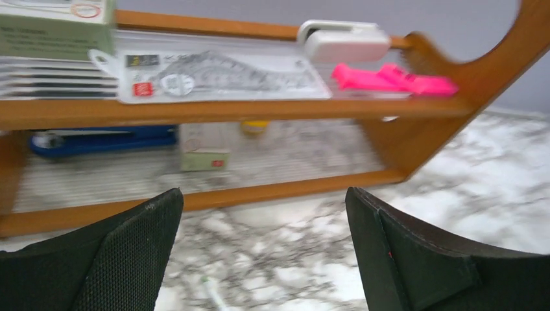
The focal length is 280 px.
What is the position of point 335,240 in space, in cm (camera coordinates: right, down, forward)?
(7.2, 10.0, 34.7)

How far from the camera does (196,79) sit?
8.83 inches

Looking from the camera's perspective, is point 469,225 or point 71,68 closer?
point 71,68

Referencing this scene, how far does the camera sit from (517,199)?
0.485 m

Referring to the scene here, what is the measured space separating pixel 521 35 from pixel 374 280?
0.297 m

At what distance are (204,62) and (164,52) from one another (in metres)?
0.034

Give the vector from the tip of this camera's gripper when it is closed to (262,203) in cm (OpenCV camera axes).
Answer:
(-1.2, 3.7, 20.5)

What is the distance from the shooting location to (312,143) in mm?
442

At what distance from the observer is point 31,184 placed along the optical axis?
0.294 m

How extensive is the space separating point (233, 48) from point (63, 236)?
0.742 feet

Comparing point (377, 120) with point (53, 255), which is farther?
point (377, 120)

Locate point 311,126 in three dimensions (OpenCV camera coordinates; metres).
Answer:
(0.056, -0.055, 0.466)

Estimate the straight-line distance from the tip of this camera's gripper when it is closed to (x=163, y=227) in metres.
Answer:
0.052

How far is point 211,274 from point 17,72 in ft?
0.755

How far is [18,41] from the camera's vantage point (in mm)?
188

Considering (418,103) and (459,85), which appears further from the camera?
(459,85)

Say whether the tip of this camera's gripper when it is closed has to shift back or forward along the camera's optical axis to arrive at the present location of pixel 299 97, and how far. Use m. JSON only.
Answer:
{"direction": "forward", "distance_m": 0.096}

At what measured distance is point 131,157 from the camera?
0.343 metres

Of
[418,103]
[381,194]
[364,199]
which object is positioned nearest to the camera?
[364,199]

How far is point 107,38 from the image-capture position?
20.5 centimetres

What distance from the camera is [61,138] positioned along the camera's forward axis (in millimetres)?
315

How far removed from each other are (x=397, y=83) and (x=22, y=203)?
1.322 ft

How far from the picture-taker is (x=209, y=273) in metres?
0.287

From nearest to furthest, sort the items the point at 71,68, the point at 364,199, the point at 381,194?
the point at 364,199
the point at 71,68
the point at 381,194

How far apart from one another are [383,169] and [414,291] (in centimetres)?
38.7

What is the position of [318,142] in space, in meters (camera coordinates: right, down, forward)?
(0.064, -0.027, 0.446)

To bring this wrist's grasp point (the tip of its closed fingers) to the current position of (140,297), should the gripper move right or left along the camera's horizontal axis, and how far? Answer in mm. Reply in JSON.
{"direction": "left", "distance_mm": 43}
